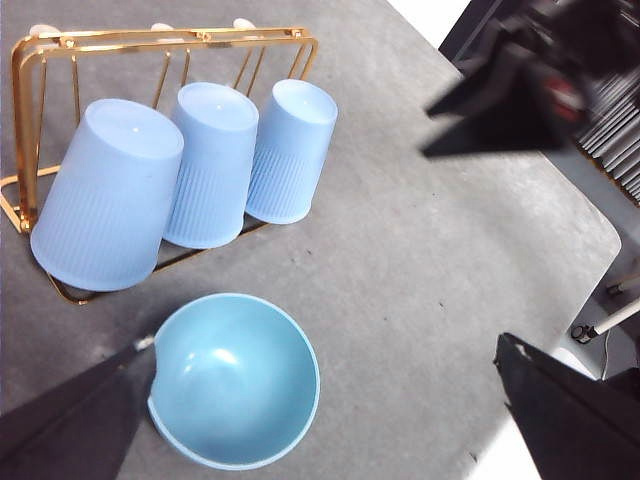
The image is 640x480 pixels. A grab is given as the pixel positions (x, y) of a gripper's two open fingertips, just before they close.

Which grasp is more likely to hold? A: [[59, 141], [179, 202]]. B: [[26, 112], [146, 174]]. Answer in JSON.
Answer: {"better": "A", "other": "finger_hits_object"}

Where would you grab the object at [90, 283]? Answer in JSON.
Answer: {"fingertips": [[74, 120], [170, 212]]}

